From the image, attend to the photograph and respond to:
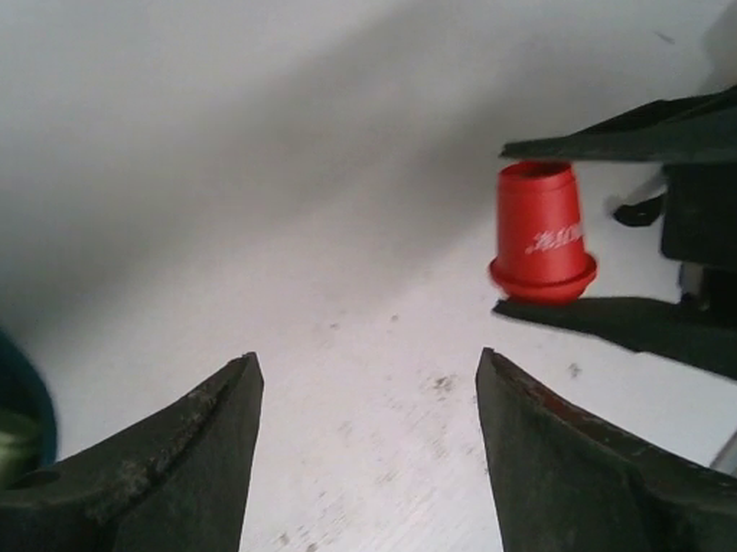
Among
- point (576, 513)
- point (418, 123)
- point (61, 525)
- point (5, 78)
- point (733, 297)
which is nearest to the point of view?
point (61, 525)

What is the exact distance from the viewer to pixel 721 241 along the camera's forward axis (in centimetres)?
20.8

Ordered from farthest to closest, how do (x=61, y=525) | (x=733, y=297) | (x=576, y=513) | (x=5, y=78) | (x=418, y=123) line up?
1. (x=418, y=123)
2. (x=5, y=78)
3. (x=733, y=297)
4. (x=576, y=513)
5. (x=61, y=525)

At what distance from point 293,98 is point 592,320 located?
0.713ft

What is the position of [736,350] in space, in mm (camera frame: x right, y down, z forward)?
(110, 22, 173)

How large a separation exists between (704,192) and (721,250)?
2.2cm

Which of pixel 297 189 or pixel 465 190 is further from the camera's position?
pixel 465 190

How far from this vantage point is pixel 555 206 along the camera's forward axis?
18.4cm

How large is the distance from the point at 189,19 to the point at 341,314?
0.617ft

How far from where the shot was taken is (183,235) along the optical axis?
0.965 ft

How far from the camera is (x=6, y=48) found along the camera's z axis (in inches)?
11.03

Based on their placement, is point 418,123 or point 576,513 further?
point 418,123

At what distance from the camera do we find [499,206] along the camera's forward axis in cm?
19.3

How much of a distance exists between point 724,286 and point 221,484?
204mm

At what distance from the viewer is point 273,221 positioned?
1.021 feet

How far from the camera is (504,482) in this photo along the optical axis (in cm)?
12.4

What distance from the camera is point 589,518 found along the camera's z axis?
0.277 ft

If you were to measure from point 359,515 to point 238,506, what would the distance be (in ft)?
0.624

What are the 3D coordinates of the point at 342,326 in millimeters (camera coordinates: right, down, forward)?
(-15, 28, 314)

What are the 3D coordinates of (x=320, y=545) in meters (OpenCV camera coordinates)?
(-0.025, 0.140, 0.289)

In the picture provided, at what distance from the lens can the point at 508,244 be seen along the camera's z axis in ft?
0.636

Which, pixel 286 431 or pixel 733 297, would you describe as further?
pixel 286 431

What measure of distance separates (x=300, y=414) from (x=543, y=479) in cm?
21.0
